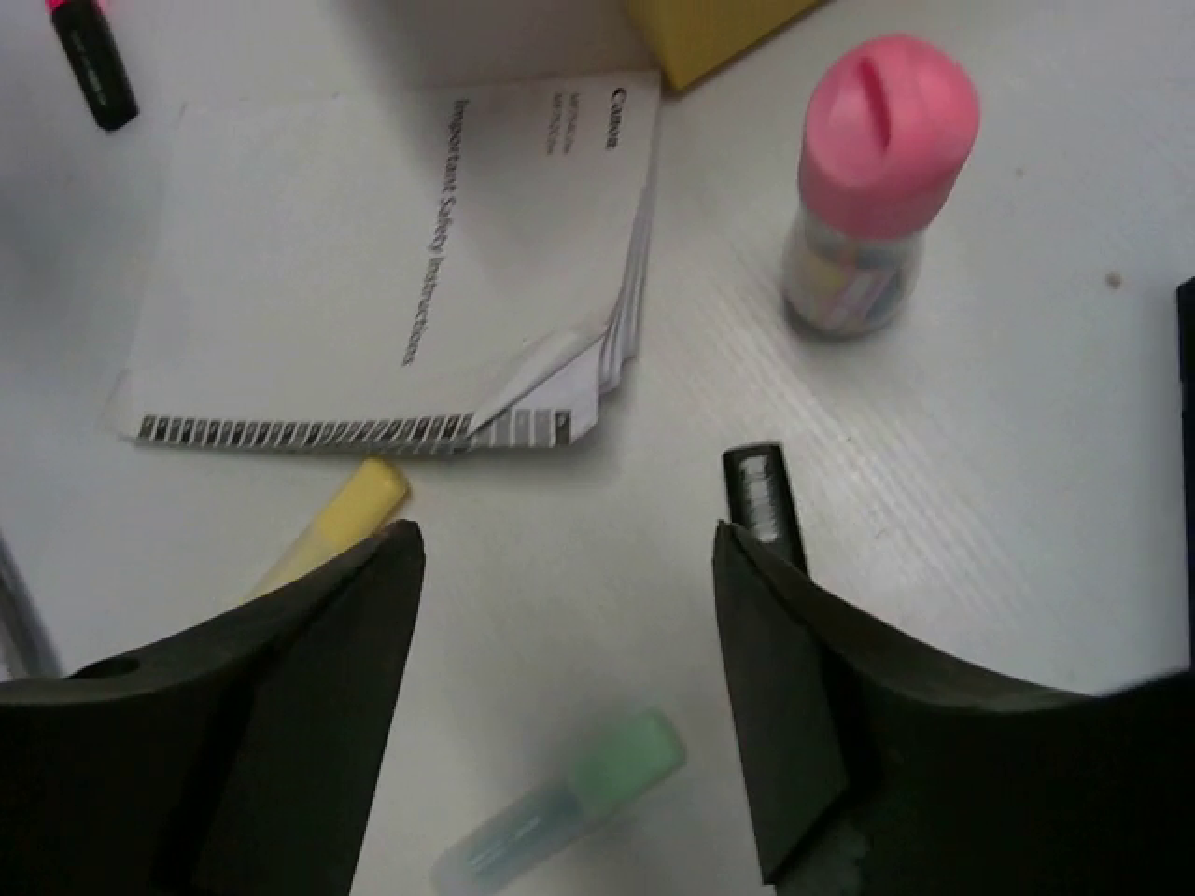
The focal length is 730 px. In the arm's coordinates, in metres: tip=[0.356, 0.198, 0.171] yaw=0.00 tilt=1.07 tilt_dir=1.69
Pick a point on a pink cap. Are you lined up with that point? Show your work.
Pink cap: pixel (893, 107)
Going straight down, the gripper lands at: (667, 562)
Error right in the image ≈ 0.072 m
Error up in the image ≈ 0.103 m
Image right, in the arm's axes = (cos(yaw), sin(yaw)) = (cos(0.00), sin(0.00)) = (1.000, 0.000)
Image up, in the arm's axes = (-sin(yaw), cos(yaw)) = (0.000, 1.000)
Move = error right × image right + error up × image up = 0.072 × (1.000, 0.000) + 0.103 × (0.000, 1.000) = (0.072, 0.103) m
Target = tip + move = (0.356, 0.198) + (0.072, 0.103) = (0.428, 0.301) m
Length of the move = √(0.072² + 0.103²) = 0.126 m
Lined up (within 0.02 m)? 0.126 ≥ 0.02, so no
